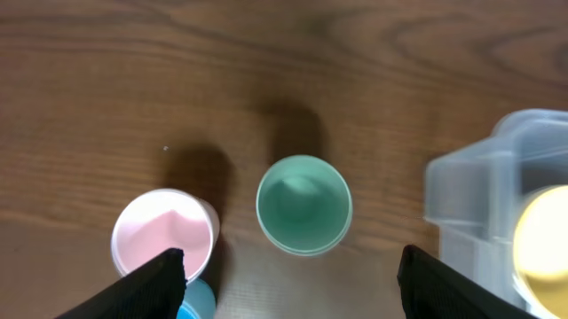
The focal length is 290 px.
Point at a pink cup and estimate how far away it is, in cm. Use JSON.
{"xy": [166, 220], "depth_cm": 28.3}
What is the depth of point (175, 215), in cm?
29.7
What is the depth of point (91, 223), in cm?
30.5
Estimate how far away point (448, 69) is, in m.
0.336
